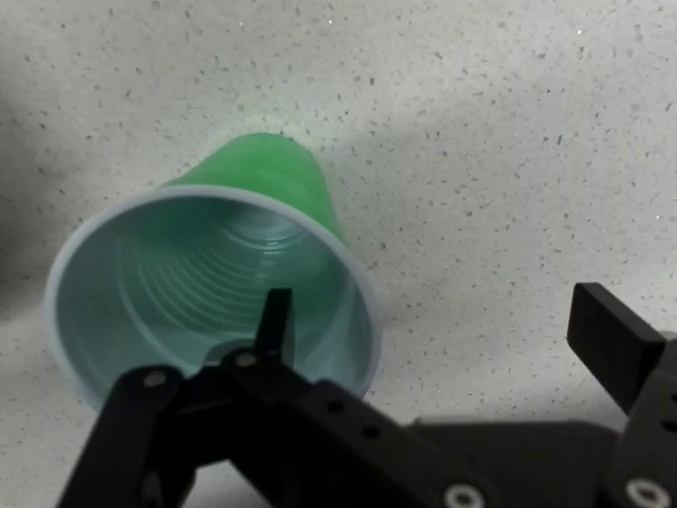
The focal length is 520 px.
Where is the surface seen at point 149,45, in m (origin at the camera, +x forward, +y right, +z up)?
(0.219, -0.080, 0.088)

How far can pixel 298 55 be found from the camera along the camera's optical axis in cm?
22.0

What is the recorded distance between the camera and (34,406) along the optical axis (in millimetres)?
300

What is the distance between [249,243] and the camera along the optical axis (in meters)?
0.23

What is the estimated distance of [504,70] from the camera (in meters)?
0.22

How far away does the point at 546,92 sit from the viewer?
226 millimetres

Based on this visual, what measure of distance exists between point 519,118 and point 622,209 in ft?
0.23

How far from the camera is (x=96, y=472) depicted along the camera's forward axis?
0.08 meters

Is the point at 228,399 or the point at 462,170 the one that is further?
the point at 462,170

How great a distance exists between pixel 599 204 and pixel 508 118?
0.07 metres

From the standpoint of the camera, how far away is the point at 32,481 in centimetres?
32.9

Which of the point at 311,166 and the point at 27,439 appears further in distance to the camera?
the point at 27,439

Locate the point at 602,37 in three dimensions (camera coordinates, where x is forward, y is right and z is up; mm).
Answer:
(216, 110, 90)

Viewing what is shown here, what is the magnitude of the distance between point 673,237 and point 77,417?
13.41 inches

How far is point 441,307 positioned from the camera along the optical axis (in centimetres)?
27.4

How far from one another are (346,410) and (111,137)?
0.20m

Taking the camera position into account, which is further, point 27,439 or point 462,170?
point 27,439

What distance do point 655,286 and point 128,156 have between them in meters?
0.27

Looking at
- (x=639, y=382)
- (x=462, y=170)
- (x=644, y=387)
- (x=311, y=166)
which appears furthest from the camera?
(x=462, y=170)

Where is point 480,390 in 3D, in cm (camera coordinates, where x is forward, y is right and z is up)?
(29.6, 8.1, -7.8)

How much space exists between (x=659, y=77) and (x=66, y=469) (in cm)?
38.7

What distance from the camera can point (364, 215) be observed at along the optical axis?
0.25 m

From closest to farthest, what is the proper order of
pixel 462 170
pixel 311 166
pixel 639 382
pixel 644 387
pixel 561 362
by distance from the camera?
pixel 644 387
pixel 639 382
pixel 311 166
pixel 462 170
pixel 561 362
